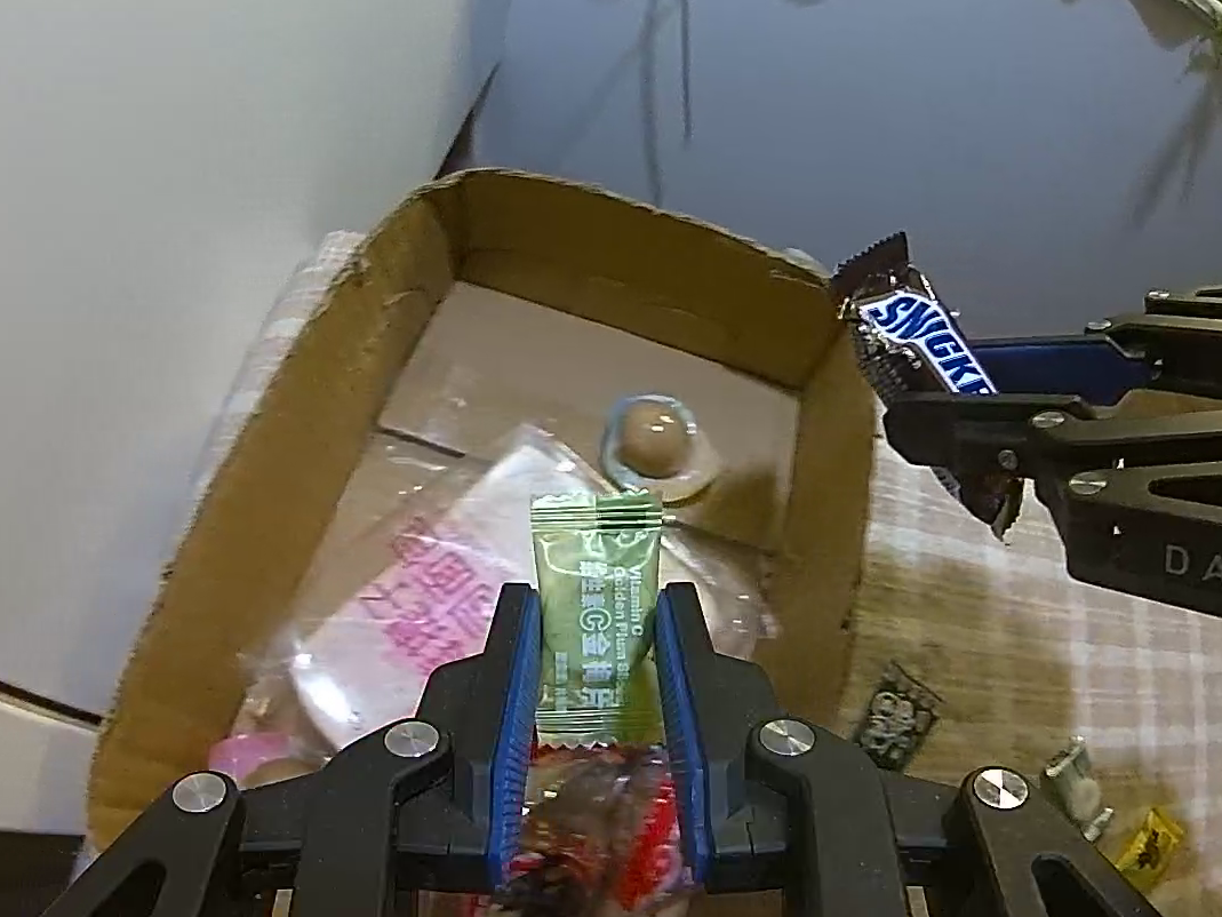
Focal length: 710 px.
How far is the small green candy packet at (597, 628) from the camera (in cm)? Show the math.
True span: about 4.6 cm
Endpoints: (595, 495), (600, 742)
Span in pixels = sqrt((600 - 595)^2 + (742 - 495)^2) = 247 px
Distance from the camera = focal length * true span / span in pixels = 710 * 4.6 / 247 = 13.2 cm
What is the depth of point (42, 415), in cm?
15.0
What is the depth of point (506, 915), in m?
0.122
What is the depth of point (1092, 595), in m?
0.259
